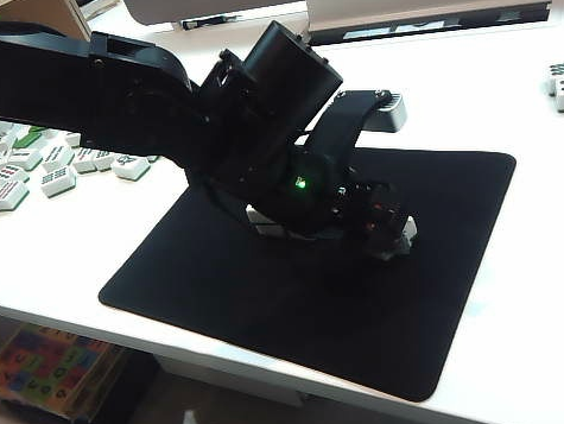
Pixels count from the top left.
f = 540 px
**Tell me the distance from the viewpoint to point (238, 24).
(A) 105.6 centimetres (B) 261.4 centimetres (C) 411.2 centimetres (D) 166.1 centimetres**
A

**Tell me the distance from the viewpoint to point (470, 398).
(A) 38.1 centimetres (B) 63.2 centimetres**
A

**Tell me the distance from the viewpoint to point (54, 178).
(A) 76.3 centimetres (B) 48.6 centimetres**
A

